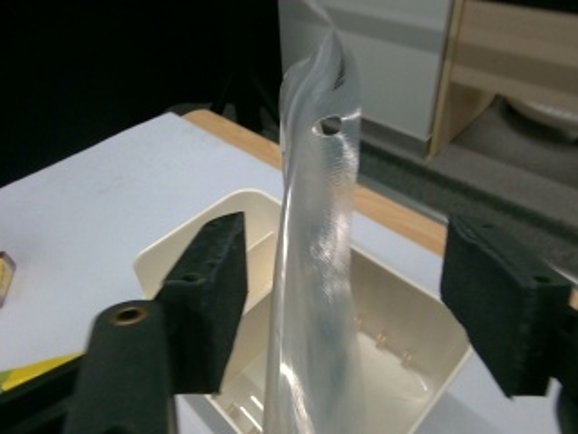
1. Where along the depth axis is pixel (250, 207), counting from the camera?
About 0.37 m.
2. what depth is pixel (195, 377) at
About 0.07 m.
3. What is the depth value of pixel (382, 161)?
About 1.54 m.
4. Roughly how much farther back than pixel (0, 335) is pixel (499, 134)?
About 1.21 m.
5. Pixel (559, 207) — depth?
About 1.26 m.
